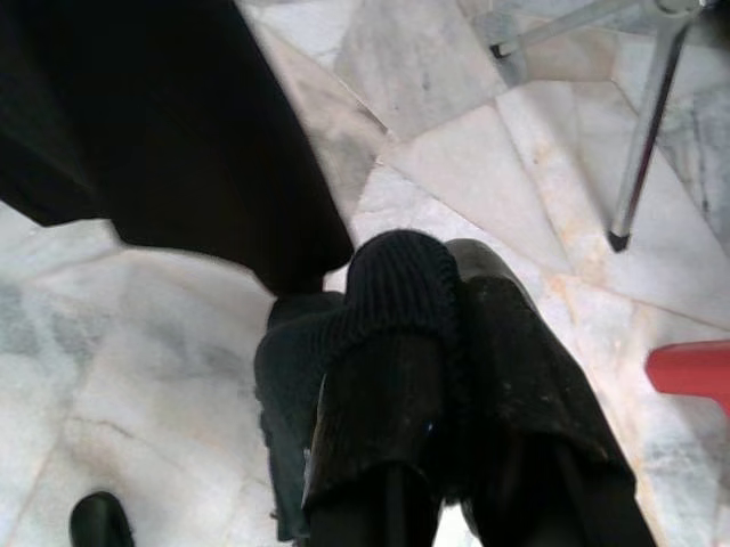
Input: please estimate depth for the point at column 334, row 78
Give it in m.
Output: 0.840 m
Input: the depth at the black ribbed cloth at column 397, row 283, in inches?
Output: 2.6 in
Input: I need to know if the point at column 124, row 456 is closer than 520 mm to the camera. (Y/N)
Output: N
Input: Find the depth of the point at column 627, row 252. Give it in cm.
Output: 76.6 cm
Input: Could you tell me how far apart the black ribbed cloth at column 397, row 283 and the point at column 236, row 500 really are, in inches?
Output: 27.1 in
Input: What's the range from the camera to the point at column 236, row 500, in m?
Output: 0.642 m
